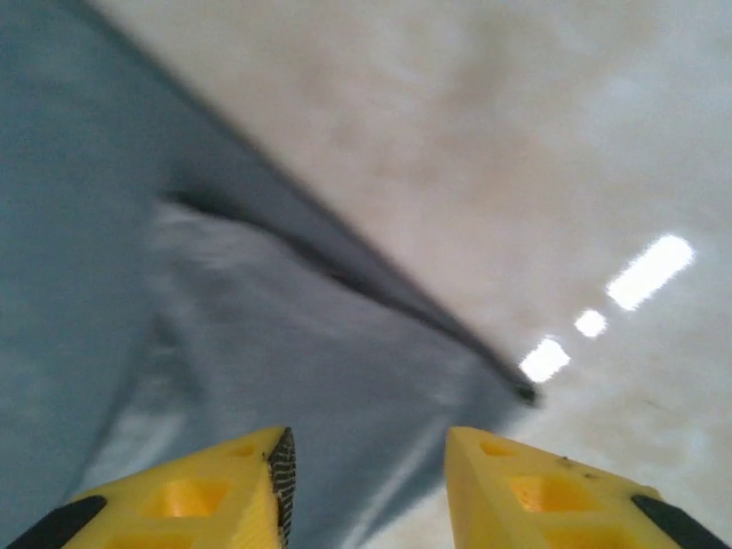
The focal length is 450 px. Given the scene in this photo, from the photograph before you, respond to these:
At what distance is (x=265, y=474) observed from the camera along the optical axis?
7.3 centimetres

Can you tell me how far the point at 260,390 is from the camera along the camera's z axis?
178 mm

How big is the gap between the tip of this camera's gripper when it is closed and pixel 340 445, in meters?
0.09

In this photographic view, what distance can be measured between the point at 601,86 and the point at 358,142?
0.07 meters

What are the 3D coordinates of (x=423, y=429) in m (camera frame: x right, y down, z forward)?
(0.022, 0.057, 0.171)

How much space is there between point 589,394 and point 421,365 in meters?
0.06

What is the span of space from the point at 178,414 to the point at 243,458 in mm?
129

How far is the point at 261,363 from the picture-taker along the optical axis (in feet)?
0.57

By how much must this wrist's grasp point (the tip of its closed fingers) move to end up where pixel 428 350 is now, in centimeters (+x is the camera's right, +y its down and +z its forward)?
(2.2, -1.0, 6.7)

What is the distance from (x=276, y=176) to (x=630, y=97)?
0.357ft

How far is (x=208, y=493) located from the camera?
71 millimetres

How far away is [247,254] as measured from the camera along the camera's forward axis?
0.16m

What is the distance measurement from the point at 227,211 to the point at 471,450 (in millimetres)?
116

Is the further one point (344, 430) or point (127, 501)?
point (344, 430)

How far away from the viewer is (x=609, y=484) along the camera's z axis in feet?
0.22

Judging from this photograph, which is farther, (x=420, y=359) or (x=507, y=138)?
(x=420, y=359)

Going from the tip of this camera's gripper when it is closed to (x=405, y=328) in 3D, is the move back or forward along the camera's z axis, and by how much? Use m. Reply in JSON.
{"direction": "forward", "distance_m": 0.066}

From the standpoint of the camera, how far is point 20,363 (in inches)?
7.65

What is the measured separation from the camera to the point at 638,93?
0.12 metres

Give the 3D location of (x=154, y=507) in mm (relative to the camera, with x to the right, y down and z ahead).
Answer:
(-31, 33, 65)

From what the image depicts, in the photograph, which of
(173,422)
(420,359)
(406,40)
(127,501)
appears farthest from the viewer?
(173,422)

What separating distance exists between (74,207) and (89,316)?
44 mm

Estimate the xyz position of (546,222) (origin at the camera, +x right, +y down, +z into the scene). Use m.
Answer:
(0.056, -0.018, 0.141)

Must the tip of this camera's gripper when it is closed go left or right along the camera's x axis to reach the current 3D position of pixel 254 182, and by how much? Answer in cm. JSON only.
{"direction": "left", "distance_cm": 3.8}

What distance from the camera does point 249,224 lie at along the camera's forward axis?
15.7 centimetres

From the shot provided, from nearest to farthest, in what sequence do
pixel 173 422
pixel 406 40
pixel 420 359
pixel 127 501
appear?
pixel 127 501
pixel 406 40
pixel 420 359
pixel 173 422
